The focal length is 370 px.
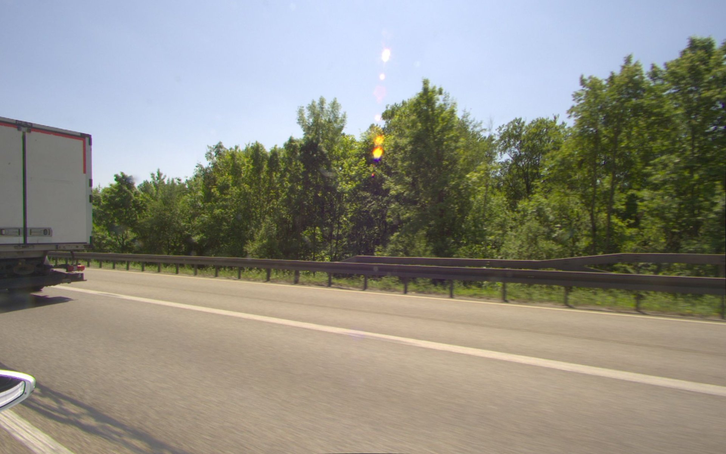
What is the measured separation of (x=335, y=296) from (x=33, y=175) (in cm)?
708

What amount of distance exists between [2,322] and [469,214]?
1921 centimetres

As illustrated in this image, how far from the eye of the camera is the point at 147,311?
7463 millimetres

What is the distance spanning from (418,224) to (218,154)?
2469cm

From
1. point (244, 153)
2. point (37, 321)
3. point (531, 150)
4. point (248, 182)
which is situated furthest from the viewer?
point (531, 150)

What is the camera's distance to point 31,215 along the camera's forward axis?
7495 millimetres

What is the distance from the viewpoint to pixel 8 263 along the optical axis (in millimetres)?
7830

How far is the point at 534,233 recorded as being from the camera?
720 inches

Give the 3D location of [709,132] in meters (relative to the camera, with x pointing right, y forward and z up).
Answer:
(12.23, 13.12, 3.46)

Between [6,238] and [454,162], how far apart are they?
660 inches

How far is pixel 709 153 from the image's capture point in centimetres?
1254

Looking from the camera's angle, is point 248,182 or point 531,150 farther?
point 531,150

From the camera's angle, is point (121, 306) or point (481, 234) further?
point (481, 234)

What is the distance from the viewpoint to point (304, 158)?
22880mm

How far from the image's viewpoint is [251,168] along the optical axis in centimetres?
2553

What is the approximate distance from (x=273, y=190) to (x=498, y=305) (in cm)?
2024

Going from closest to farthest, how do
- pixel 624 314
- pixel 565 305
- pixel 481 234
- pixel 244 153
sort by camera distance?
pixel 624 314
pixel 565 305
pixel 481 234
pixel 244 153

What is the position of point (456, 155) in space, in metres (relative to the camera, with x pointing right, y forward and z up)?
(4.00, 15.87, 3.23)

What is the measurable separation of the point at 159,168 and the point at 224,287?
2194cm

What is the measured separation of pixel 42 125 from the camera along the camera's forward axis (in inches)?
319

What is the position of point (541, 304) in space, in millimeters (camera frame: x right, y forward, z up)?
(4059, 8463, -1552)

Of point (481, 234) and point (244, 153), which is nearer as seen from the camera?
point (481, 234)

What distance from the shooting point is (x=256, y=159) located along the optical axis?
81.7 feet
